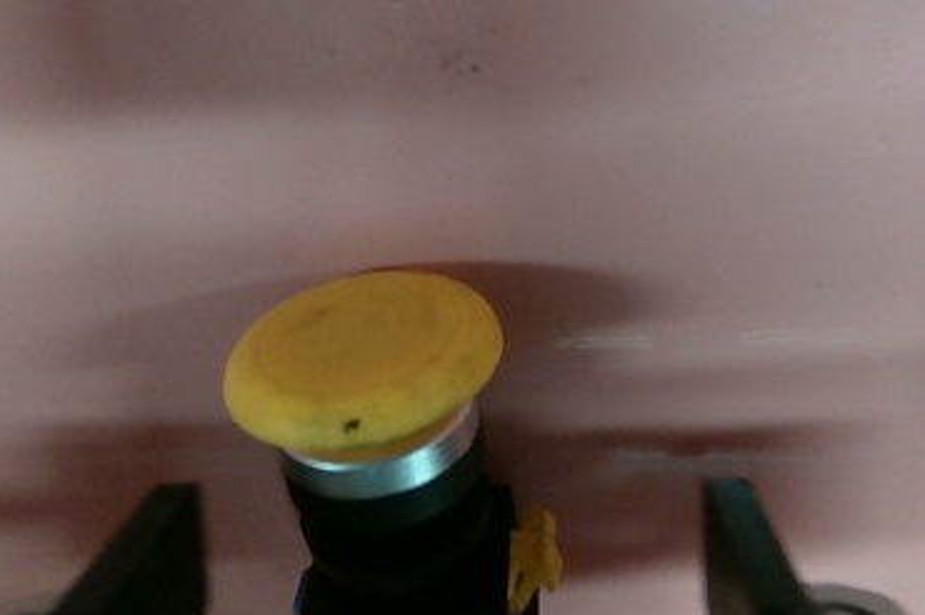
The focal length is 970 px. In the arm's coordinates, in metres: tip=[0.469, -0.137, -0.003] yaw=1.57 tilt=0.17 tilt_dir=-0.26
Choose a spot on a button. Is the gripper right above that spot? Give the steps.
Button: at (396, 523)
Going straight down, the gripper lands at: (454, 516)
Error right in the picture ~ -0.005 m
Error up in the picture ~ 0.018 m
Picture right, in the arm's axes = (cos(yaw), sin(yaw)) = (cos(1.57), sin(1.57)) = (0.001, 1.000)
Picture up, in the arm's axes = (-sin(yaw), cos(yaw)) = (-1.000, 0.001)
Move = error right * picture right + error up * picture up = -0.005 * (0.001, 1.000) + 0.018 * (-1.000, 0.001) = (-0.018, -0.005) m
Target = tip + move = (0.469, -0.137) + (-0.018, -0.005) = (0.451, -0.142) m
Length of the move = sqrt((-0.018)**2 + (-0.005)**2) = 0.019 m
Lined up (within 0.02 m)? 0.019 < 0.02, so yes
